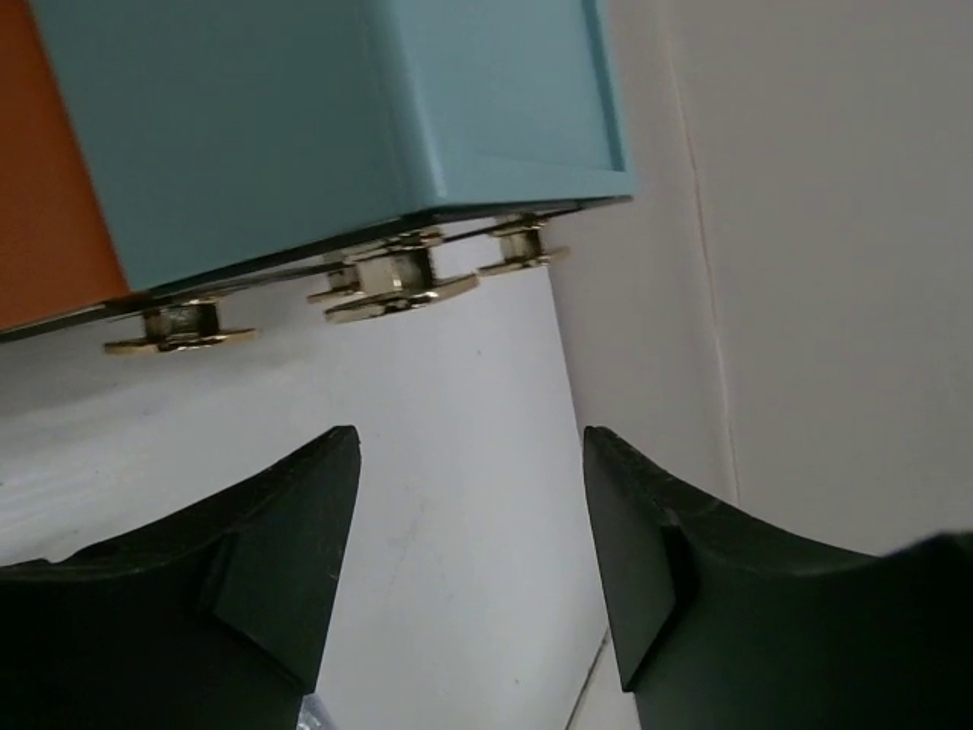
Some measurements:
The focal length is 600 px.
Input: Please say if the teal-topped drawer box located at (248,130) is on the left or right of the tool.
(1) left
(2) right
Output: (1)
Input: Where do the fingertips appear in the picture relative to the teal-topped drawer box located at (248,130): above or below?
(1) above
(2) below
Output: (2)
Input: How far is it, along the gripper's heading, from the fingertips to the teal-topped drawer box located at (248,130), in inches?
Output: 0.2 inches
